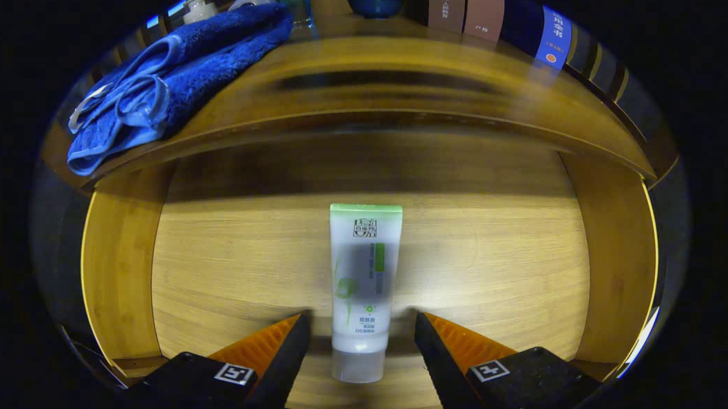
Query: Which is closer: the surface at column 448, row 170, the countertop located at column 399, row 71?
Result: countertop located at column 399, row 71
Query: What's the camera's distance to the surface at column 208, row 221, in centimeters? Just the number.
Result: 17.9
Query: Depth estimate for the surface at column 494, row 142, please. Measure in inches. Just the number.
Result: 8.1
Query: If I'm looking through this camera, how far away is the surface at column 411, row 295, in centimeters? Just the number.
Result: 15.5
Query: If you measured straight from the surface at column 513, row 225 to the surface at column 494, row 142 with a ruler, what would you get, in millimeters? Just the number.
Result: 104
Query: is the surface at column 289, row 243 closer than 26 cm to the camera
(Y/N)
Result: Y
